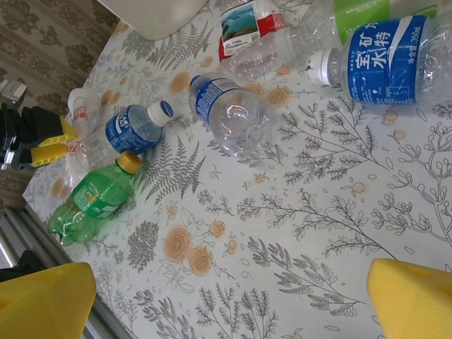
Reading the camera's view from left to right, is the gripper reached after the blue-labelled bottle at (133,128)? yes
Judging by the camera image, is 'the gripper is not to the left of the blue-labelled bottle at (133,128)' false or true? true
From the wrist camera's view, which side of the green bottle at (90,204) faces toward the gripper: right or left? right
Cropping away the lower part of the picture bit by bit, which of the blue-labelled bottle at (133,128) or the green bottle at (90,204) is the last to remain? the blue-labelled bottle
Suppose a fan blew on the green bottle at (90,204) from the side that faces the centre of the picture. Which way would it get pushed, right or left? left
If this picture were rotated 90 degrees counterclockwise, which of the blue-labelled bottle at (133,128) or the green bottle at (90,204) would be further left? the blue-labelled bottle
